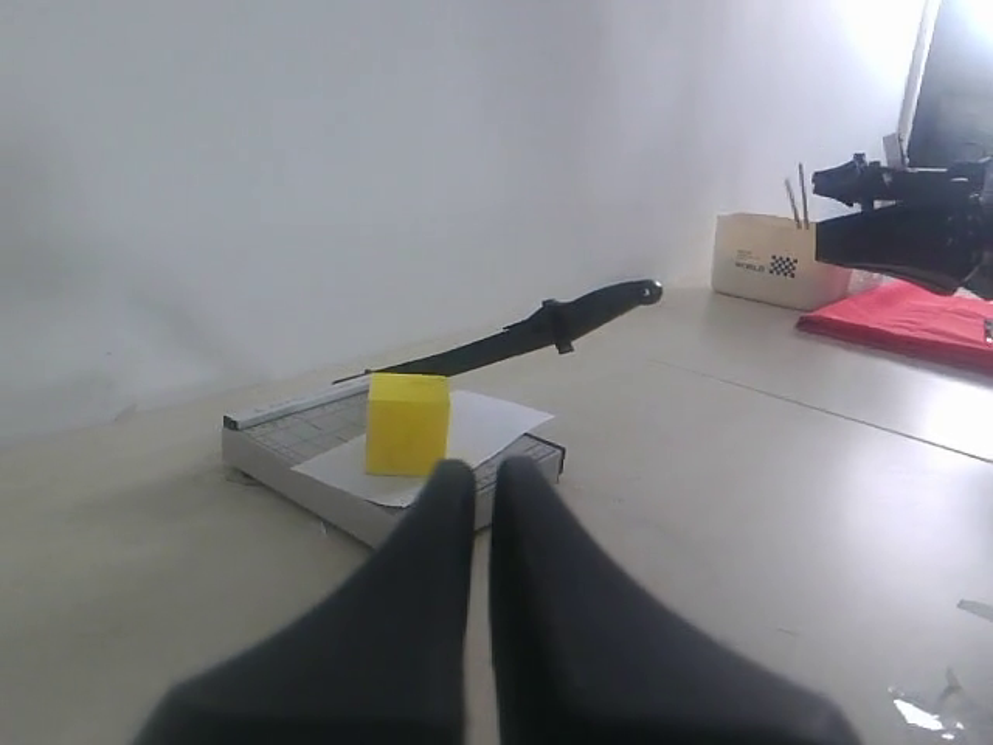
Q: Before grasping, the arm should get the red cloth seen at (897, 317) into the image centre. Should the camera yaw right or left?
A: Right
Q: Turn this picture through a full turn: is the red cloth seen at (897, 317) then on the right or left of it?
A: Right
